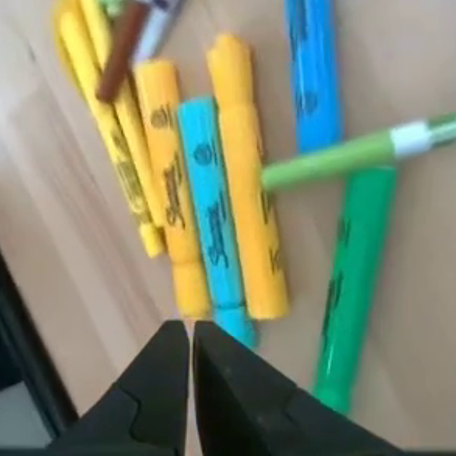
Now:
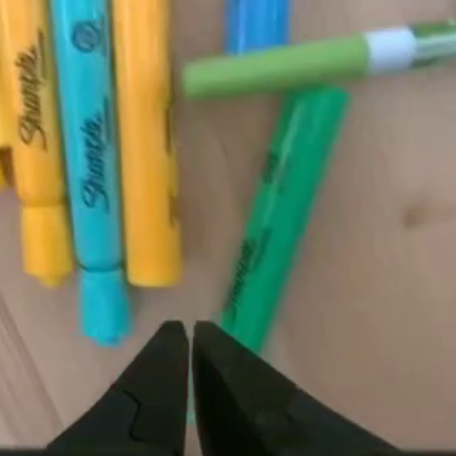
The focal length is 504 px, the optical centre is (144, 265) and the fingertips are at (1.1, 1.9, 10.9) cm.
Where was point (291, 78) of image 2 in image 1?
[339, 167]
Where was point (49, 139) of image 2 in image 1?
[185, 221]
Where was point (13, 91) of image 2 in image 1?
[162, 192]
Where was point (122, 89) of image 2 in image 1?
[229, 185]
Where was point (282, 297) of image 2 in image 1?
[373, 327]
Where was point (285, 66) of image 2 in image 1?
[332, 159]
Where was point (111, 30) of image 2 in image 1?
[220, 149]
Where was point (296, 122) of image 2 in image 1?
[353, 195]
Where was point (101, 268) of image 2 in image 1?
[229, 307]
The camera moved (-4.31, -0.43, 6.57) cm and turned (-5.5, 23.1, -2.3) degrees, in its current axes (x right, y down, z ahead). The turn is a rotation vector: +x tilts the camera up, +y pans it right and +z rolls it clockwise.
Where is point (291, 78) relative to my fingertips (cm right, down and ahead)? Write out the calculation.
Same point in image 1: (339, 167)
Lens distortion: small
With the camera's turn undone = (339, 167) rotated by (5.5, -23.1, 2.3) degrees = (133, 127)
Disparity in x = 133 − 291 = -158 px
Pixels from centre = 133 − 144 = -11 px
Depth = (focal length × move right − pixels from centre × move ahead) / disparity = (504 × (-4.31) − (-11) × 6.57) / (-158) = (-2172.24 − (-72.27)) / (-158) = -2099.97 / (-158) = 13.3 cm
Right of the camera = (x − centre x) × depth / focal length = (291 − 144) × 13.3 / 504 = 3.9 cm
Down from the camera = (y − centre y) × depth / focal length = (78 − 265) × 13.3 / 504 = -4.9 cm
From the fingertips = (right, down, depth) − fingertips = (3.9, -4.9, 13.3) − (1.1, 1.9, 10.9) = (2.8, -6.8, 2.4) cm
Between the fingers? no
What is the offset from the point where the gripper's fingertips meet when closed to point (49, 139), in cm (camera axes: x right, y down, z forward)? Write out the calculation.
Same point in image 1: (185, 221)
Lens distortion: small
With the camera's turn undone = (185, 221) rotated by (5.5, -23.1, 2.3) degrees = (-22, 165)
Disparity in x = -22 − 49 = -71 px
Pixels from centre = -22 − 144 = -166 px
Depth = (focal length × move right − pixels from centre × move ahead) / disparity = (504 × (-4.31) − (-166) × 6.57) / (-71) = (-2172.24 − (-1090.62)) / (-71) = -1081.62 / (-71) = 15.2 cm
Right of the camera = (x − centre x) × depth / focal length = (49 − 144) × 15.2 / 504 = -2.9 cm
Down from the camera = (y − centre y) × depth / focal length = (139 − 265) × 15.2 / 504 = -3.8 cm
From the fingertips = (right, down, depth) − fingertips = (-2.9, -3.8, 15.2) − (1.1, 1.9, 10.9) = (-4.0, -5.7, 4.3) cm
Between the fingers? no
